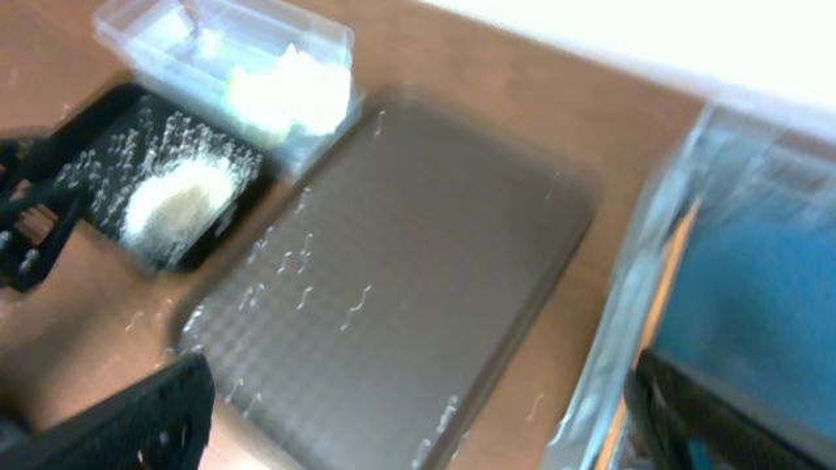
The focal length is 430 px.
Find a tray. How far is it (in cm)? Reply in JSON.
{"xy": [358, 328], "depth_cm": 41.5}
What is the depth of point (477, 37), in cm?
58.1
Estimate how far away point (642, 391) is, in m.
0.09
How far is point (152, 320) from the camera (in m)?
0.43
